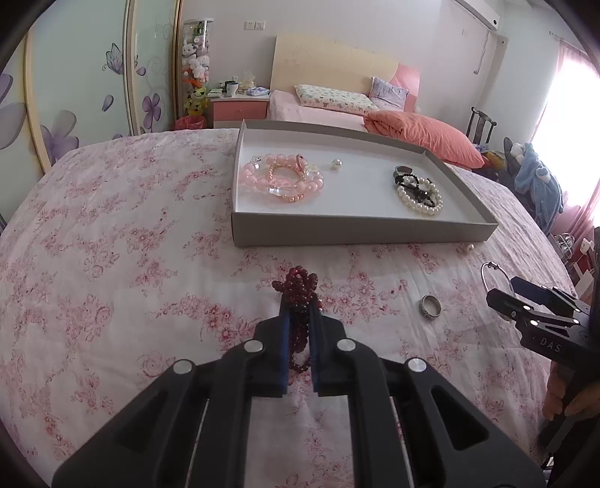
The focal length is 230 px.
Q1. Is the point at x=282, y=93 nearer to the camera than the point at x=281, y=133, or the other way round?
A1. point at x=281, y=133

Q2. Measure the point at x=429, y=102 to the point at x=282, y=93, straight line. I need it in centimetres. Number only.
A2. 167

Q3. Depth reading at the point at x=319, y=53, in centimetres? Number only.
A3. 148

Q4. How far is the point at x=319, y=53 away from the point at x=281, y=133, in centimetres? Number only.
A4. 191

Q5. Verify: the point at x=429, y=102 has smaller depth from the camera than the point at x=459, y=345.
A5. No

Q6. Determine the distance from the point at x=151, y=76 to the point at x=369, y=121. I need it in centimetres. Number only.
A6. 156

